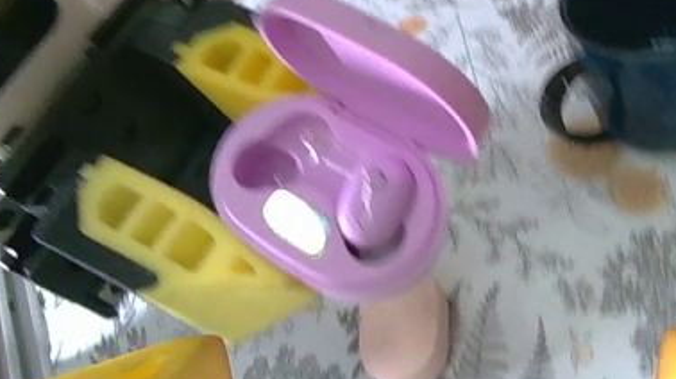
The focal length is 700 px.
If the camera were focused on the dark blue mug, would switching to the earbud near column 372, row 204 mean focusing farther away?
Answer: no
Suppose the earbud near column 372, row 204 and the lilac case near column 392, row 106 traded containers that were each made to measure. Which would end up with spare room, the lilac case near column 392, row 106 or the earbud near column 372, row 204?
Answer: the earbud
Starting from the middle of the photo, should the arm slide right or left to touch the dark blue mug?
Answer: right
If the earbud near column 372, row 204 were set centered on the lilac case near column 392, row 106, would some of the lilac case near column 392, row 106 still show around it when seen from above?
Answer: yes
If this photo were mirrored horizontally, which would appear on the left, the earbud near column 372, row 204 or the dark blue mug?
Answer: the dark blue mug
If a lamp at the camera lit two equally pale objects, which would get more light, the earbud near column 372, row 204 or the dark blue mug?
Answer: the earbud
